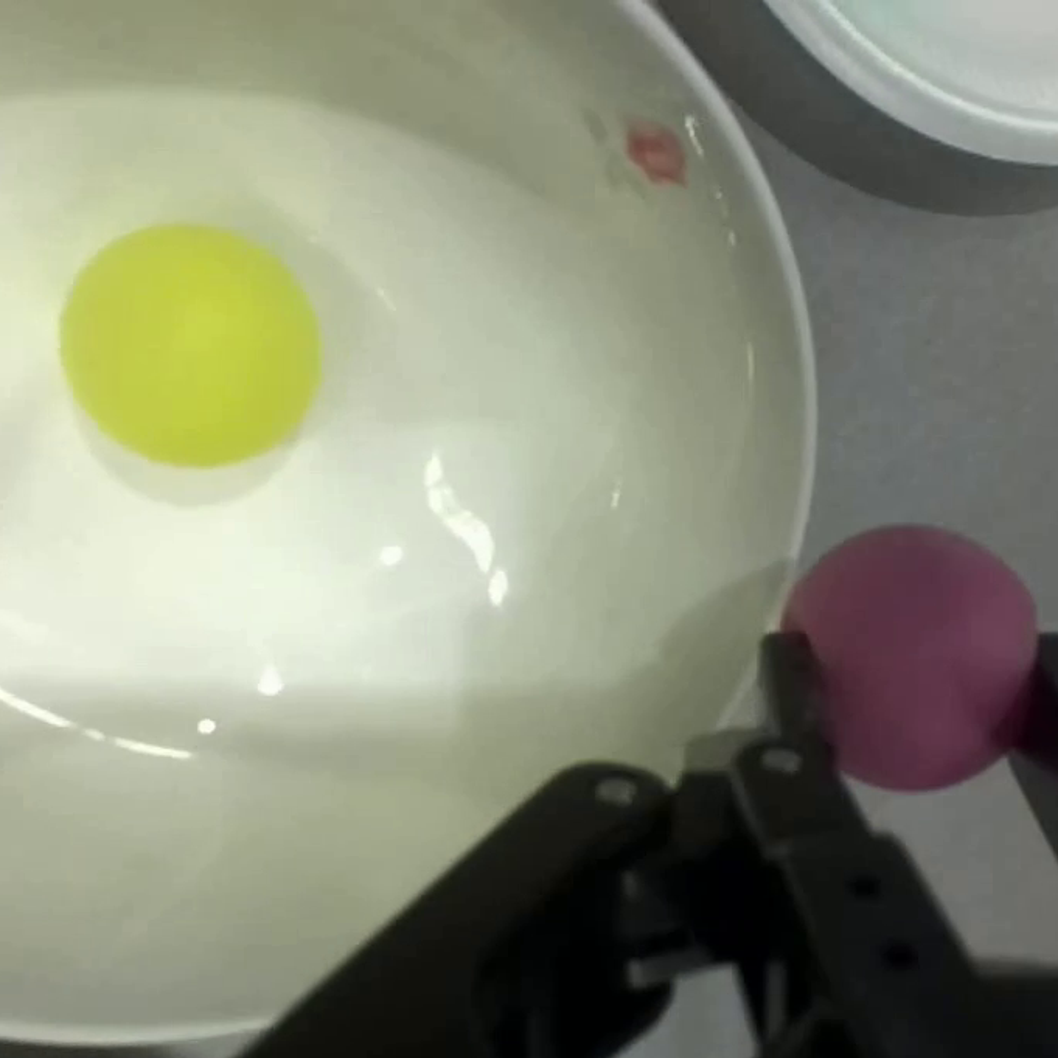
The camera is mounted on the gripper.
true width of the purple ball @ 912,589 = 36 mm.
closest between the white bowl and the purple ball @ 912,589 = The purple ball.
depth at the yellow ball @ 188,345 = 175 mm.
